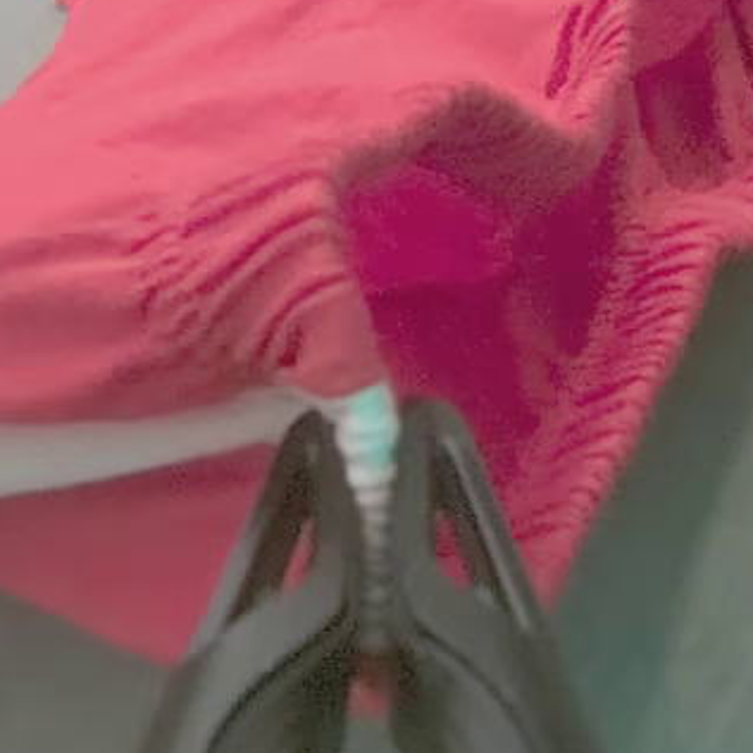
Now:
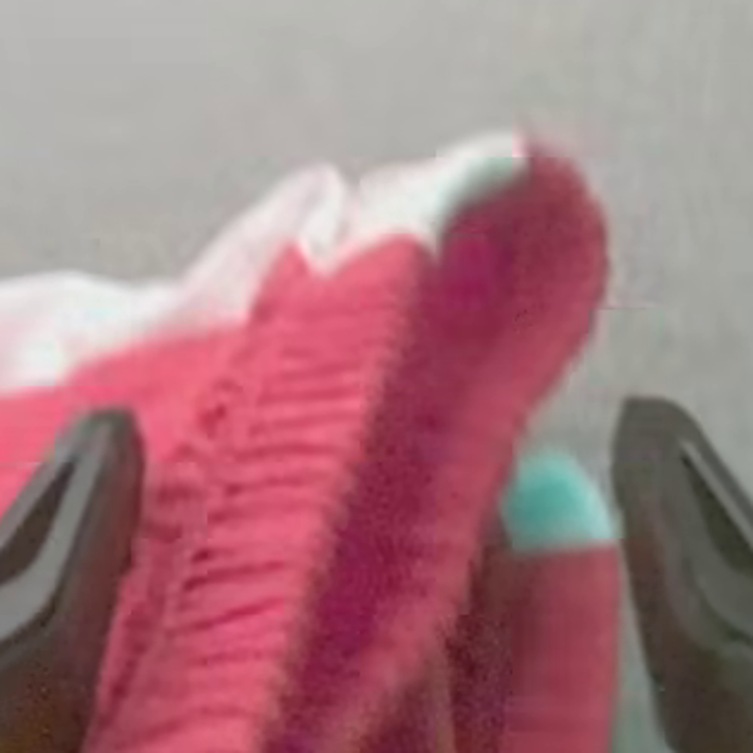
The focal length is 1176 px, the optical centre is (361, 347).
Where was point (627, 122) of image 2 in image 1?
out of view
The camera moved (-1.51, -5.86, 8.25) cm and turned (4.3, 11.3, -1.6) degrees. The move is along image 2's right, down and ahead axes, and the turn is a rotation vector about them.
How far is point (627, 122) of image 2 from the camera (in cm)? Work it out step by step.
Same point in image 1: out of view, so can't triangulate
Depth by eye ≈ 22.3 cm
